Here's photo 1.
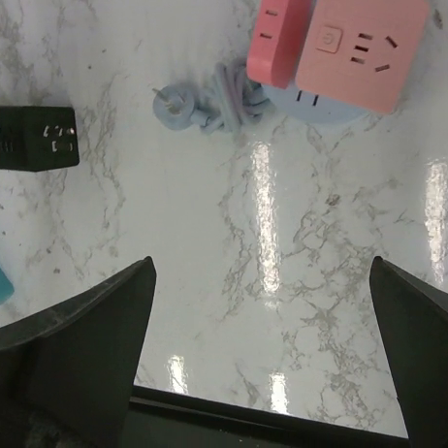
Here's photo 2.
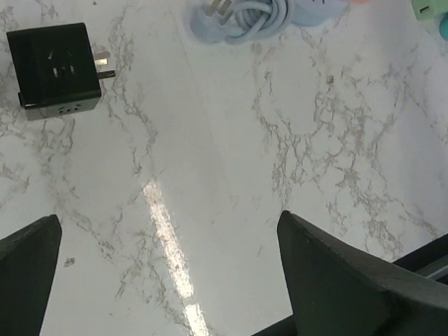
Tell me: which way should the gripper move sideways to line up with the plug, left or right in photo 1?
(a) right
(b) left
(a)
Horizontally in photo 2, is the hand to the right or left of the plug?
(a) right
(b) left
(a)
